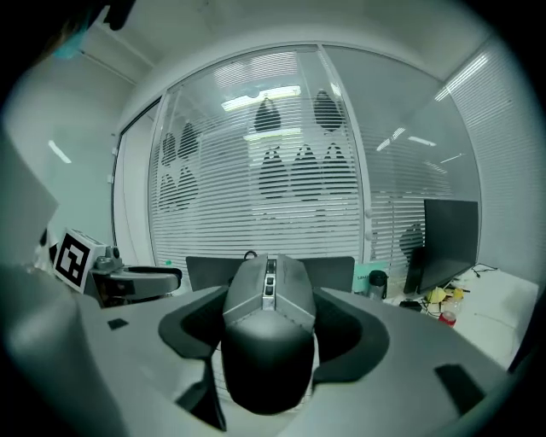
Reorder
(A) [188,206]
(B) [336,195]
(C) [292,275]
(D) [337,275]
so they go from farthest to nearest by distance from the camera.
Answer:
(A) [188,206] > (B) [336,195] > (D) [337,275] > (C) [292,275]

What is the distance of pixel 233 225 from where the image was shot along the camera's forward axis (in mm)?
608

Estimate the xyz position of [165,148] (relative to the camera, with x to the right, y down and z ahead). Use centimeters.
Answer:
(-76.7, -53.6, 67.4)

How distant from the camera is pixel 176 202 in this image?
0.676 metres

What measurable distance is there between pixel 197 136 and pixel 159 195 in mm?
476

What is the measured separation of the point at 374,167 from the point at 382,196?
0.131 metres

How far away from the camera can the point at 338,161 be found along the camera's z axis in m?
0.500

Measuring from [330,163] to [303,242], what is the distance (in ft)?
1.219

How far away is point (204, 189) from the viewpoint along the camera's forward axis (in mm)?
636

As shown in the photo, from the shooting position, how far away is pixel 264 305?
0.274ft

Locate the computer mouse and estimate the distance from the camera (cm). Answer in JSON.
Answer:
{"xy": [266, 325], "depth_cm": 7.4}

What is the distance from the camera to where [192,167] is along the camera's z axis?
647 mm

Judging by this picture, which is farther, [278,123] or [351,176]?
[278,123]

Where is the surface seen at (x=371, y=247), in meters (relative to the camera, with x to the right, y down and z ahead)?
(0.414, 0.099, 0.461)

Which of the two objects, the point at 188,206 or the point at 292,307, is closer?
the point at 292,307

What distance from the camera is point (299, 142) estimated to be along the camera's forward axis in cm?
53.6

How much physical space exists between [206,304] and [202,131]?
0.904m

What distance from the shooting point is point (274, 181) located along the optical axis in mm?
569
